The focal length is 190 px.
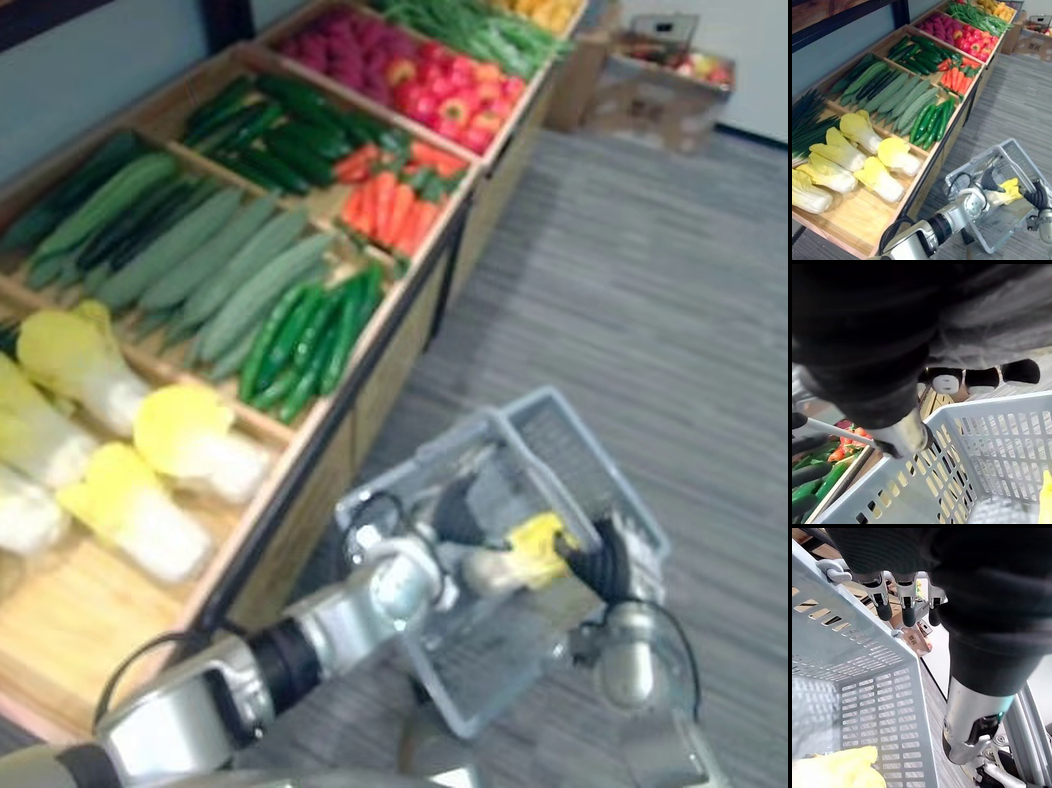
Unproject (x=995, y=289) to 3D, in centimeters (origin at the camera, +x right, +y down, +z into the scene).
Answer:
(2.1, -2.9, 5.2)

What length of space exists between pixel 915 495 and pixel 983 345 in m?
0.244

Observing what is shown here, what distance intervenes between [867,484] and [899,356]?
8.09 inches

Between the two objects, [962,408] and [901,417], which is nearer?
[901,417]

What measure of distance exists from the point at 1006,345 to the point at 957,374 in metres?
0.047

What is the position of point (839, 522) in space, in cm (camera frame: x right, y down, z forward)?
(-8.1, 12.8, 19.9)

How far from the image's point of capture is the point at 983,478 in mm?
320

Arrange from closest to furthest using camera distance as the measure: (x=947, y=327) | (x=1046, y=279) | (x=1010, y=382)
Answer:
(x=1046, y=279) → (x=947, y=327) → (x=1010, y=382)

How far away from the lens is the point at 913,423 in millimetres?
93

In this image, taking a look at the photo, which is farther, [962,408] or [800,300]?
[962,408]

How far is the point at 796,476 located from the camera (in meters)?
0.208

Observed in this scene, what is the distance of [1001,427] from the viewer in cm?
26.9

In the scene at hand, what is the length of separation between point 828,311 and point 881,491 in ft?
0.737

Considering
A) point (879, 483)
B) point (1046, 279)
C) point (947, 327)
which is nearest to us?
point (1046, 279)

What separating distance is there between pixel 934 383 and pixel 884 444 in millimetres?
45

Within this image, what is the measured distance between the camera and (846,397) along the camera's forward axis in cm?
6.9

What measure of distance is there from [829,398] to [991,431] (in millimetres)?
262

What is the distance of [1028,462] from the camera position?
0.266m

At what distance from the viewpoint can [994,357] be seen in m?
0.070

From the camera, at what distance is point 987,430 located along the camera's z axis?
288 mm

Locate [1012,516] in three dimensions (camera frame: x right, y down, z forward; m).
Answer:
(0.144, 0.195, 0.288)

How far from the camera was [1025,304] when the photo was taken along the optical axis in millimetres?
51

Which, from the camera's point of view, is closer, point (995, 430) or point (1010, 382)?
point (1010, 382)
